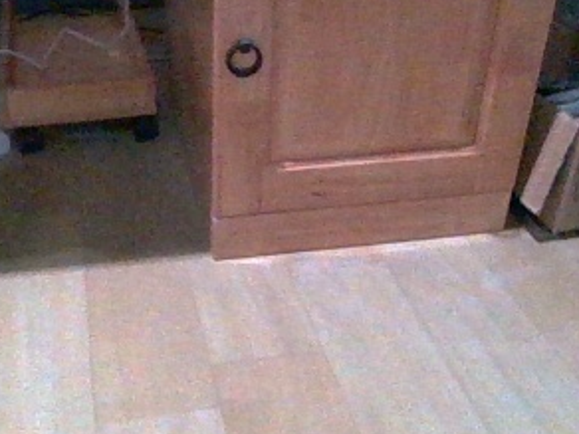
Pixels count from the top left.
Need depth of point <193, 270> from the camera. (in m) 1.014 m.
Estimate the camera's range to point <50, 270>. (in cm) 100.2 cm.
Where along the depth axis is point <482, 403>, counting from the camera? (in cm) 86.0 cm.
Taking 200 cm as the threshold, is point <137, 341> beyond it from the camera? No.
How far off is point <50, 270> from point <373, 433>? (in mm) 460 mm.
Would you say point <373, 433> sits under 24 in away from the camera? No.
